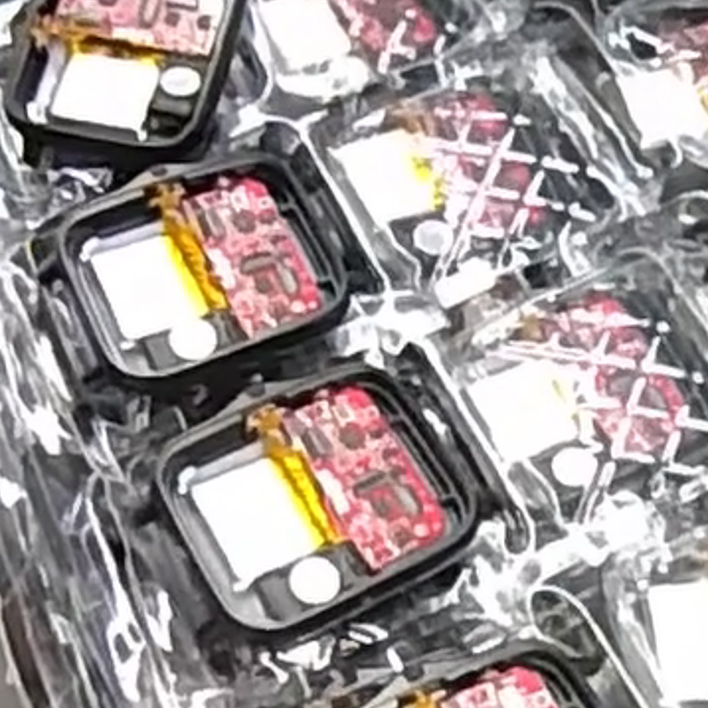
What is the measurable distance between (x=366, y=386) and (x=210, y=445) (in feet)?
0.088

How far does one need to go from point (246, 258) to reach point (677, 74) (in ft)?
0.309

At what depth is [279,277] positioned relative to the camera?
0.222 meters

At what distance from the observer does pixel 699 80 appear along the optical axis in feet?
0.835

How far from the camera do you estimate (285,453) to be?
203 mm

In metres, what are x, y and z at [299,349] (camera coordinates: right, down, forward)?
(-0.009, -0.001, 0.213)

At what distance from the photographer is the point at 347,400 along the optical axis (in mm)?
208

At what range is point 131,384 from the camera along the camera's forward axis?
0.685 ft

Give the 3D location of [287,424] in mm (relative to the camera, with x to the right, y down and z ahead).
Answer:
(-10, 11, 205)

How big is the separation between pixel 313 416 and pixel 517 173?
6.2 cm

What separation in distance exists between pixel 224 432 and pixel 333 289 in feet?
0.111

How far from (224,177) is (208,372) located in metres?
0.039

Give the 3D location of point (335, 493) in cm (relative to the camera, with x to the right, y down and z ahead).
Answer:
(-0.3, 2.2, 20.0)

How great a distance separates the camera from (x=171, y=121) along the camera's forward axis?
235 millimetres

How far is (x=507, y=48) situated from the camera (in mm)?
250

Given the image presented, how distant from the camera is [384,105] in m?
0.246

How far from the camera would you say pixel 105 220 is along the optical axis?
0.227 meters

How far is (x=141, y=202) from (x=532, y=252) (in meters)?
0.069
